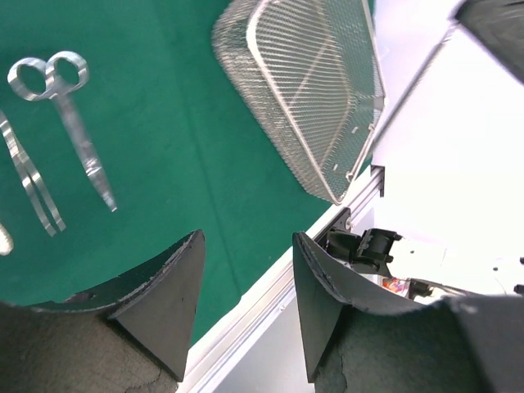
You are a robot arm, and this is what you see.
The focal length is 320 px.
The gripper's remaining advance to be level with the tweezers is 9 centimeters.
Moving straight along its axis, the tool tip reaches the level of the steel scissors at (57, 90) after 14 centimeters.
